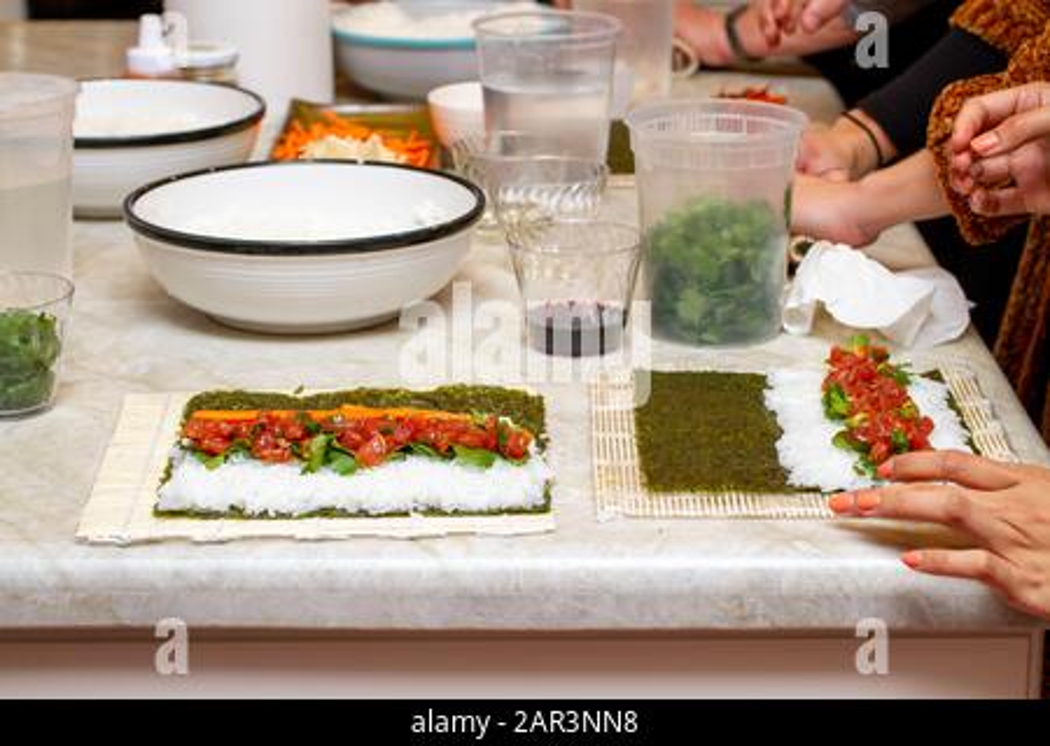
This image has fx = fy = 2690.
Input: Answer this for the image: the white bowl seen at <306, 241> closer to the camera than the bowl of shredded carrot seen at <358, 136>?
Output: Yep
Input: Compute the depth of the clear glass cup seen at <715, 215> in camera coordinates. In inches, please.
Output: Approx. 67.0 in
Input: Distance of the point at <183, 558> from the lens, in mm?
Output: Approx. 1441 mm
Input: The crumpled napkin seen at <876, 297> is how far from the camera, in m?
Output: Approx. 1.729 m
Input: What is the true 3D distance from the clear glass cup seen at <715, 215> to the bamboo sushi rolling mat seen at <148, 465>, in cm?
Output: Approx. 40.6 cm
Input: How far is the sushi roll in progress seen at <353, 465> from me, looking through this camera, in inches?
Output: Approx. 58.6 in
